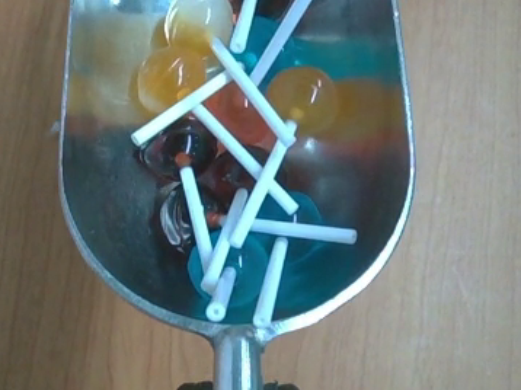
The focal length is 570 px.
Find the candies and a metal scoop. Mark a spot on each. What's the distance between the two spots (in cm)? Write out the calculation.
Candies: pixel (198, 18), depth ≈ 15.8 cm
Metal scoop: pixel (104, 53), depth ≈ 14.9 cm
Offset in the image plane ≈ 2.7 cm
Depth offset = 15.8 - 14.9 = 0.9 cm
Total distance = sqrt(offset in the image plane^2 + depth offset^2) = sqrt(2.7^2 + 0.9^2) = 2.8 cm
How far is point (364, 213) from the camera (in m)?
0.13
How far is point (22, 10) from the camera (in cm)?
23.6
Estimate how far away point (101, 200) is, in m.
0.13
